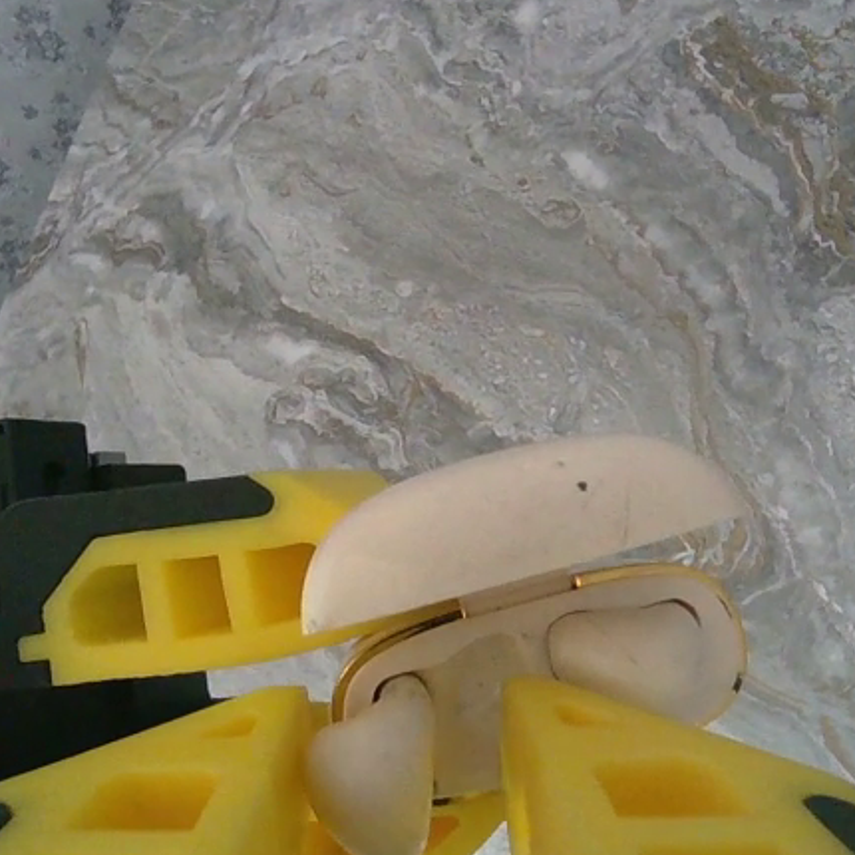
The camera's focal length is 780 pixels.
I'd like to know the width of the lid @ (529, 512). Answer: 1.5 cm
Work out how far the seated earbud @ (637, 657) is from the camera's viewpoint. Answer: 9.4 cm
